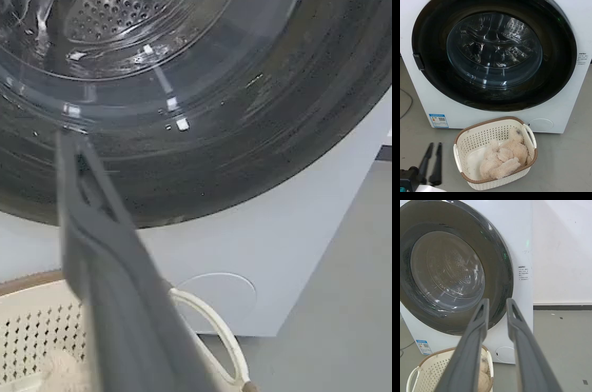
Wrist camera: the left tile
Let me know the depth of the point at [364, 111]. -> The point at [364, 111] sits about 514 mm away.
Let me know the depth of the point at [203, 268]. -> The point at [203, 268] sits about 663 mm away.
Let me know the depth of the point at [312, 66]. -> The point at [312, 66] sits about 495 mm away.
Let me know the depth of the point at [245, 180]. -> The point at [245, 180] sits about 538 mm away.
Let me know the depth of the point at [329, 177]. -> The point at [329, 177] sits about 618 mm away.
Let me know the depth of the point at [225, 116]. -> The point at [225, 116] sits about 523 mm away.
